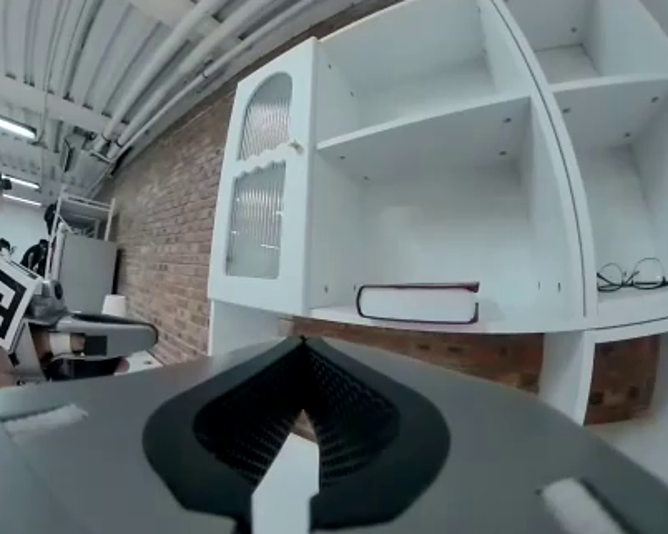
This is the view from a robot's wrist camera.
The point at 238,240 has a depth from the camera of 0.547 meters.
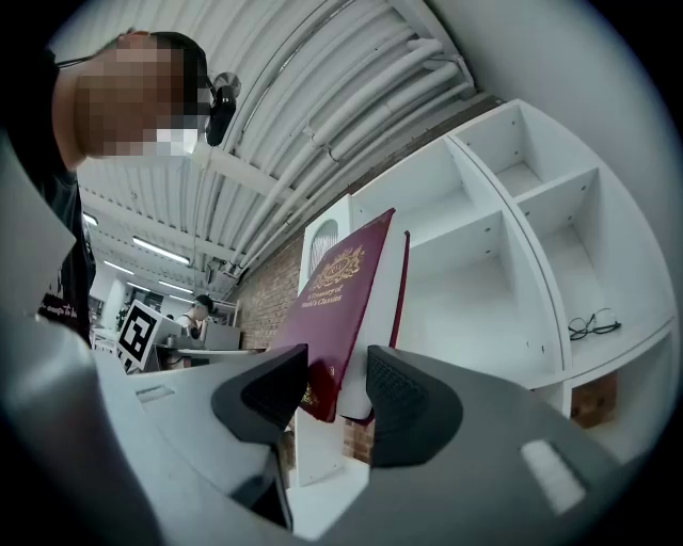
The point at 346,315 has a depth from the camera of 0.107 meters.
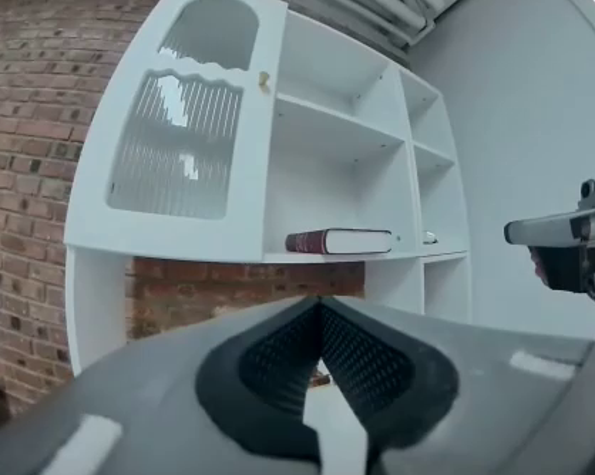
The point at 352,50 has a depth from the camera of 0.492 meters.
